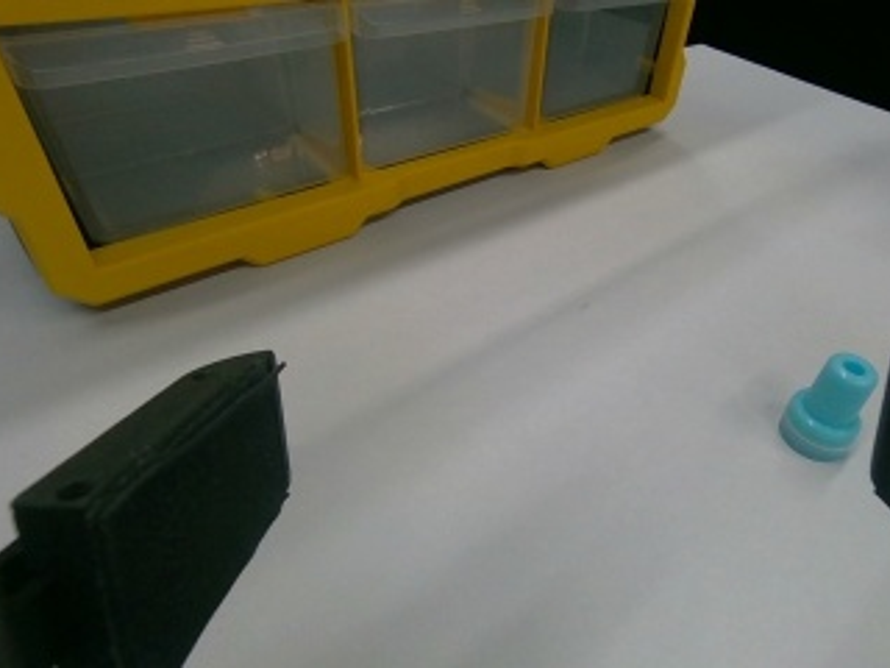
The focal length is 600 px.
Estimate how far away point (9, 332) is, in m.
0.232
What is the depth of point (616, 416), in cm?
22.8
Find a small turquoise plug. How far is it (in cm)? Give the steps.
Location: (819, 421)
Edge pixels: (806, 456), (851, 354)
Apparent size = sqrt((851 - 806)^2 + (456 - 354)^2) = 111 px
Real size: about 4.0 cm
Depth = focal length * real size / apparent size = 600 * 4.0 / 111 = 21.6 cm
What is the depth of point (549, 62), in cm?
34.8
